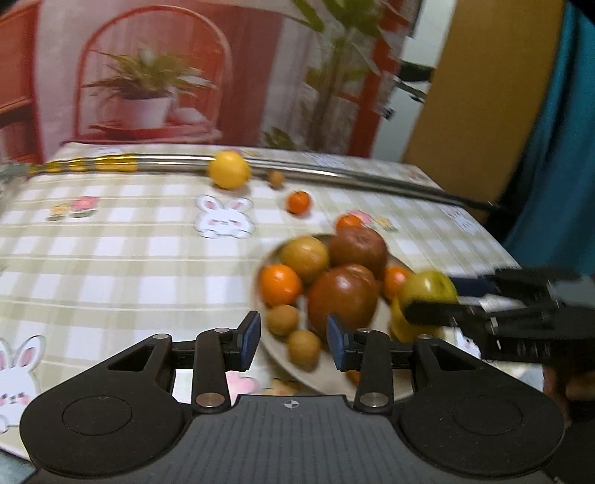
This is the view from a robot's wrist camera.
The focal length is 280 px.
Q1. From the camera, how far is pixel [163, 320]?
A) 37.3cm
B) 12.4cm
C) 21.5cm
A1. C

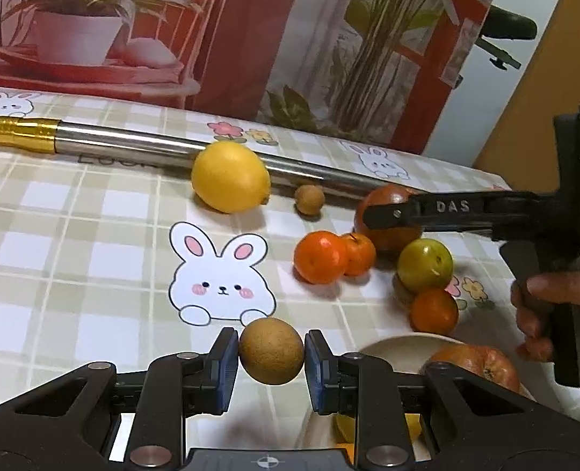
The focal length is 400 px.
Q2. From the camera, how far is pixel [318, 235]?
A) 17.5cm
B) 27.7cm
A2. B

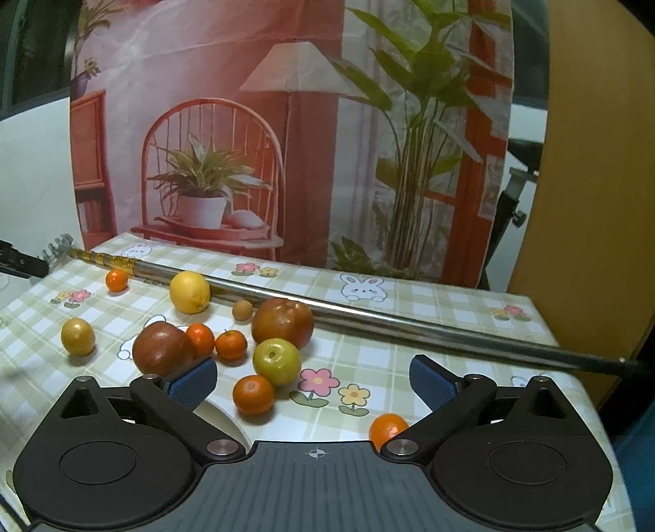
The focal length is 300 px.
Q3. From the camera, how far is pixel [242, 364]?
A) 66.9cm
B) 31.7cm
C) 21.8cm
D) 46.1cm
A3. B

